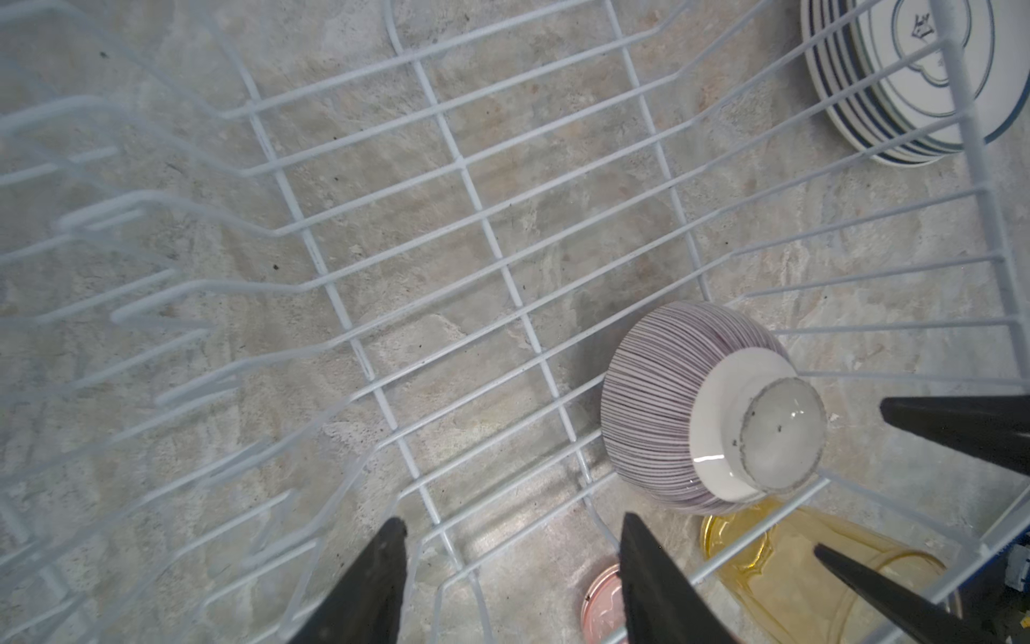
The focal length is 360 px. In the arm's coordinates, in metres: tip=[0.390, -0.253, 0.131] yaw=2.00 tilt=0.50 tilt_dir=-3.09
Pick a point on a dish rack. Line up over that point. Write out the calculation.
Dish rack: at (463, 161)
Going straight down, the gripper lands at: (461, 425)
Gap right in the image ≈ -0.002 m
Gap up in the image ≈ 0.130 m
Image right, in the arm's axes = (cos(yaw), sin(yaw)) = (cos(2.00), sin(2.00)) = (-0.416, 0.909)
Image up, in the arm's axes = (-sin(yaw), cos(yaw)) = (-0.909, -0.416)
Move = gap right * image right + gap up * image up = -0.002 * (-0.416, 0.909) + 0.130 * (-0.909, -0.416) = (-0.117, -0.056) m
New position = tip + move = (0.390, -0.253) + (-0.117, -0.056) = (0.273, -0.309) m
Length of the move = sqrt((-0.117)^2 + (-0.056)^2) = 0.130 m
Lined up to begin with (within 0.02 m)? 0.130 >= 0.02, so no
